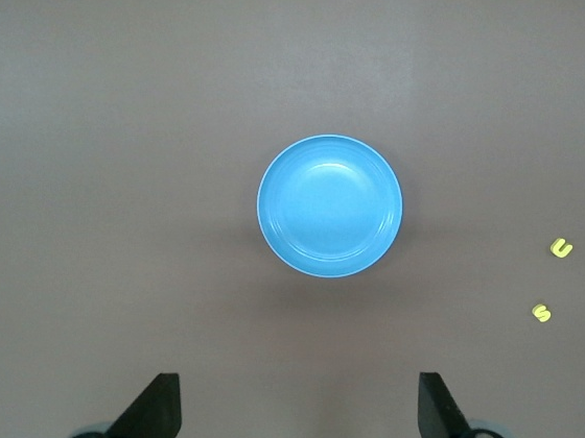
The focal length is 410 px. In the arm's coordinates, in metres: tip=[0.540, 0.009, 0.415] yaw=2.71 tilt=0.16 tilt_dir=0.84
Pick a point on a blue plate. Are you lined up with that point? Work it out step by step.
Blue plate: pixel (328, 193)
Going straight down, the gripper lands at: (332, 202)
Offset right in the image ≈ -0.006 m
Offset up in the image ≈ 0.013 m
Image right, in the arm's axes = (cos(yaw), sin(yaw)) = (cos(2.71), sin(2.71)) = (-0.908, 0.418)
Image up, in the arm's axes = (-sin(yaw), cos(yaw)) = (-0.418, -0.908)
Move = offset right × image right + offset up × image up = -0.006 × (-0.908, 0.418) + 0.013 × (-0.418, -0.908) = (0.000, -0.014) m
Goal = tip + move = (0.540, 0.009) + (0.000, -0.014) = (0.540, -0.005) m
Distance to move = √(0.000² + (-0.014)²) = 0.014 m
Lined up (within 0.02 m)? 0.014 < 0.02, so yes
